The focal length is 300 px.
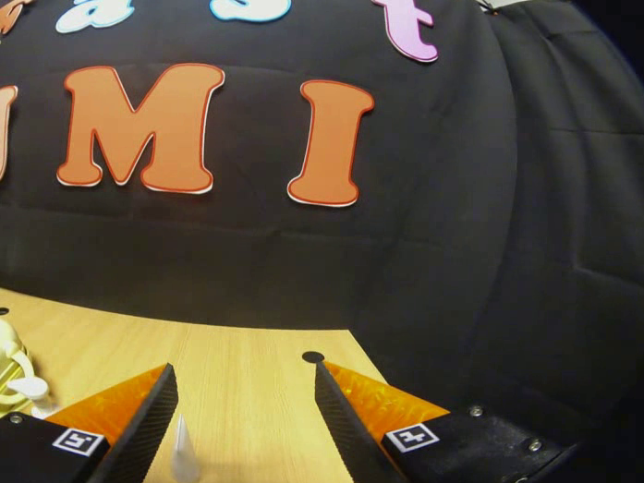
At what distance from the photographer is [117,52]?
0.371 metres

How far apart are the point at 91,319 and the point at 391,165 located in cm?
82.9

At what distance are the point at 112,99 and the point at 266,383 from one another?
70.4cm

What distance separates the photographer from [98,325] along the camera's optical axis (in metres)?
0.525

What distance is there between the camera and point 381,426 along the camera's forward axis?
9.2 centimetres

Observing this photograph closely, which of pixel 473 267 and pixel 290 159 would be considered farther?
pixel 473 267

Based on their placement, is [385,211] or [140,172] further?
[385,211]

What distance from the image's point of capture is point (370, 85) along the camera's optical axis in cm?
56.0

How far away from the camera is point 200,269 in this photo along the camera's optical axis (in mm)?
603

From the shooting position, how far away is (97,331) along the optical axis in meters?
0.505

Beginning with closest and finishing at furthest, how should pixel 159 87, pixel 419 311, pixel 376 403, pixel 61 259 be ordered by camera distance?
pixel 376 403 → pixel 159 87 → pixel 61 259 → pixel 419 311

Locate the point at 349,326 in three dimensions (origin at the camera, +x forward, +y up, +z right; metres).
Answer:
(0.779, -0.259, 0.085)

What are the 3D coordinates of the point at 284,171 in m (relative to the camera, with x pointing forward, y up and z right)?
(0.573, 0.159, -0.071)

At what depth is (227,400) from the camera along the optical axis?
0.429m

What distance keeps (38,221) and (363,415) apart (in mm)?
756

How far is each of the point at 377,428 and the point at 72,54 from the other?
78.7 centimetres

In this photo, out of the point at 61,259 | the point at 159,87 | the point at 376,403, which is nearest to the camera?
the point at 376,403

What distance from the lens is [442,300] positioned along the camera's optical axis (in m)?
0.694

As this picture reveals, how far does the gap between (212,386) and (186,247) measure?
331 millimetres

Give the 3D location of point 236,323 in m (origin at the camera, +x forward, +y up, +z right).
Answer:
(0.684, -0.233, -0.203)

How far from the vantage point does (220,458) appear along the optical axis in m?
0.294

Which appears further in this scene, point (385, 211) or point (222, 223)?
point (385, 211)

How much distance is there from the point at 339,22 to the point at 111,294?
908 millimetres
